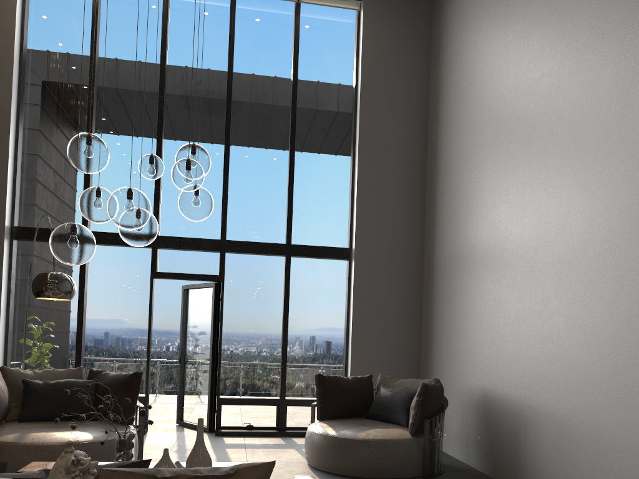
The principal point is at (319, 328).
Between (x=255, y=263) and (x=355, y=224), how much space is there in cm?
142

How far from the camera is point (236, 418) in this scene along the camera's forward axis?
23.5 ft

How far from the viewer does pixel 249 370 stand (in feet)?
23.7

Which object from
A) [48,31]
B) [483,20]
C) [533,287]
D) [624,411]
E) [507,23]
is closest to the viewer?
[624,411]

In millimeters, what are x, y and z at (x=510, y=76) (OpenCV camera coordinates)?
(1811, -2395, 5190)

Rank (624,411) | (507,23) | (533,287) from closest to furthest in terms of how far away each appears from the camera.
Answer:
1. (624,411)
2. (533,287)
3. (507,23)

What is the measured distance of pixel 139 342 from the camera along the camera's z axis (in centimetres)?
701

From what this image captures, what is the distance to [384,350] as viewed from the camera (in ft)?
23.8

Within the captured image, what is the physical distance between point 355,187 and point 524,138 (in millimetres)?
2787

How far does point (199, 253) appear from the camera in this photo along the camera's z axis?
23.5 ft

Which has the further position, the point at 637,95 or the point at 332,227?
the point at 332,227

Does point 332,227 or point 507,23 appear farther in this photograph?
point 332,227

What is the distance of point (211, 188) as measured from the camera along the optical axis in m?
7.19

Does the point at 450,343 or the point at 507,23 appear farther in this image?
the point at 450,343

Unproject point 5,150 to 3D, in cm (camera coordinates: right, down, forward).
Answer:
(-377, -213, 655)

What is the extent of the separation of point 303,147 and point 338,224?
114 centimetres

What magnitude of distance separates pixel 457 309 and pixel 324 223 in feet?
7.54

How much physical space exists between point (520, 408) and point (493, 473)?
31.4 inches

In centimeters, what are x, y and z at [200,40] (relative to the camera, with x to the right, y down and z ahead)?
(-157, -380, 721)

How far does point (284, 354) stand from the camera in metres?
7.20

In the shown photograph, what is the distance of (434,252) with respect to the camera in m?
6.99

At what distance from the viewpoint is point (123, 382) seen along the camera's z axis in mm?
5157

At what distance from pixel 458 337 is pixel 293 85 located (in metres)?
4.02
